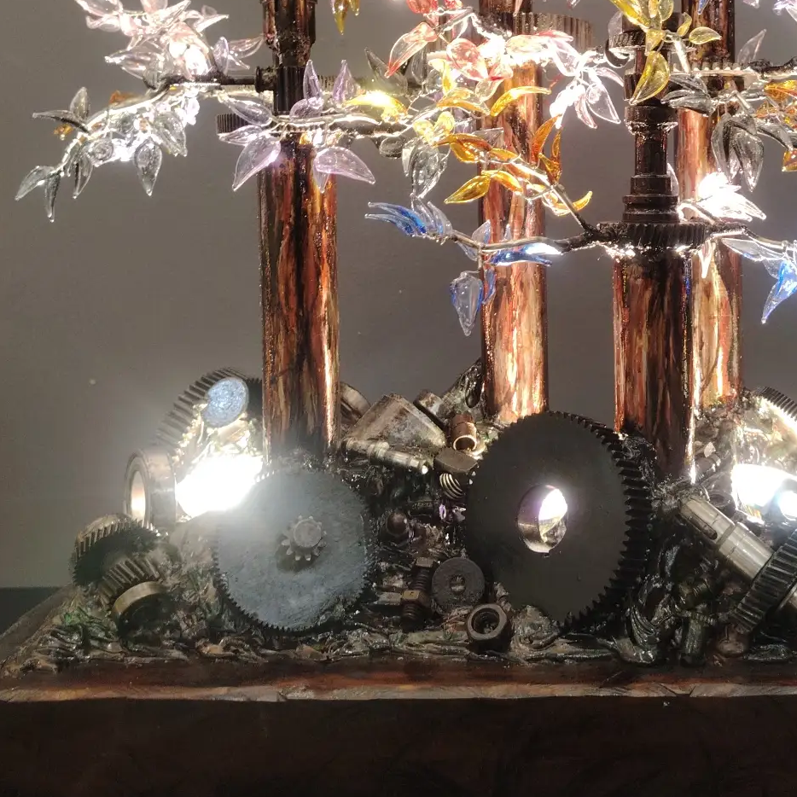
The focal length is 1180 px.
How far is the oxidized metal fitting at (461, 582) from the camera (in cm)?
83.0
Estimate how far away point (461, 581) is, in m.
0.824
